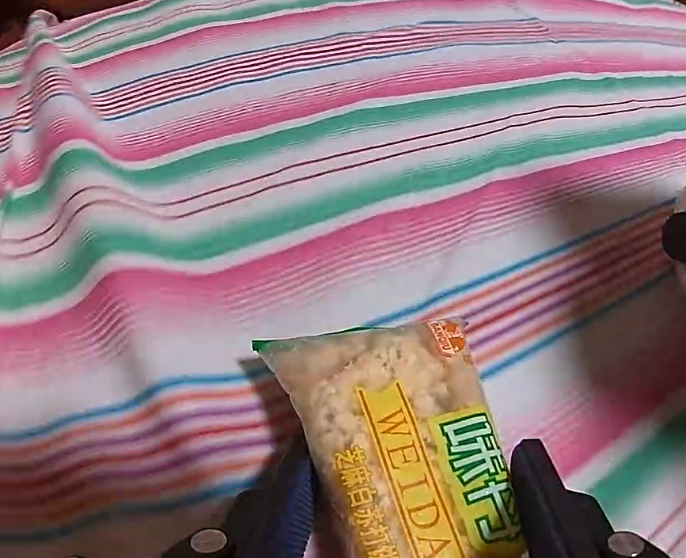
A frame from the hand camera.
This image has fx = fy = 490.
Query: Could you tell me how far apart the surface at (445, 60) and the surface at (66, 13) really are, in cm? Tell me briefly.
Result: About 58.3cm.
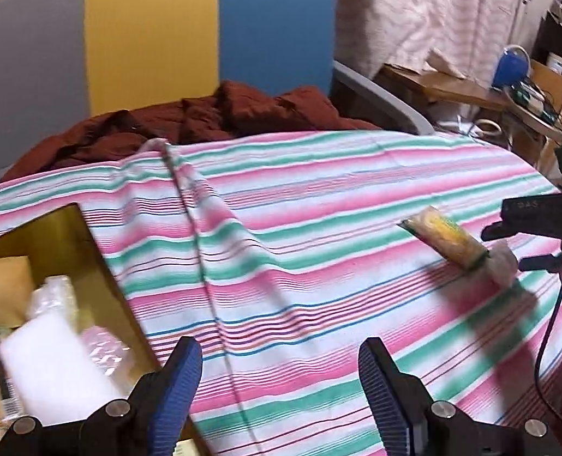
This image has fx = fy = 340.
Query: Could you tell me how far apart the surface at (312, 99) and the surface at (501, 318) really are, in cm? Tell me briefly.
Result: About 45.7cm.
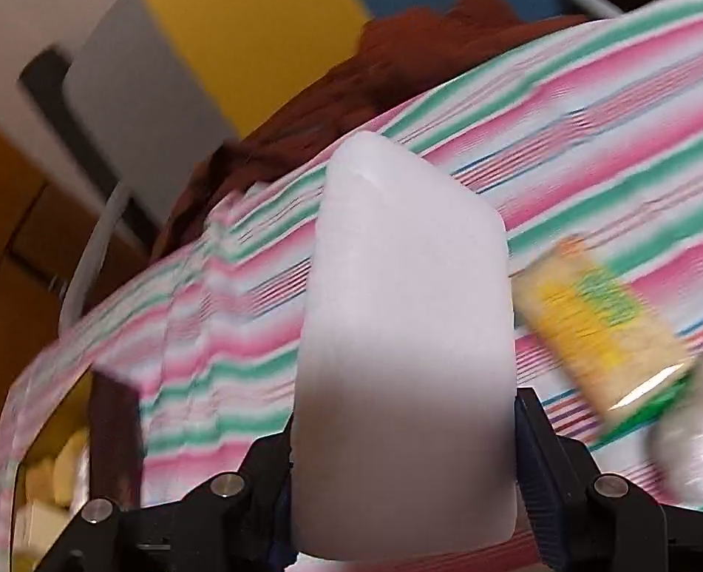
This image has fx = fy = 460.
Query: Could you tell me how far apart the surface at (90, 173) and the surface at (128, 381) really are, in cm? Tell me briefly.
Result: About 100.1cm.
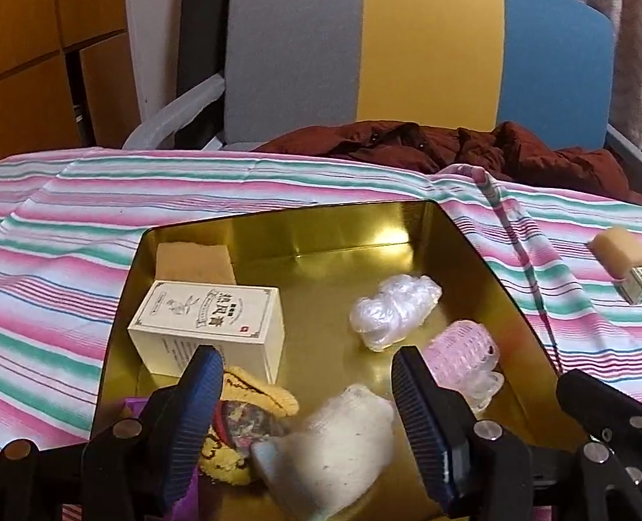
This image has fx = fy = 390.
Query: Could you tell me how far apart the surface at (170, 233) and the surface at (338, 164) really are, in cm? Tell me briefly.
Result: About 27.6cm.
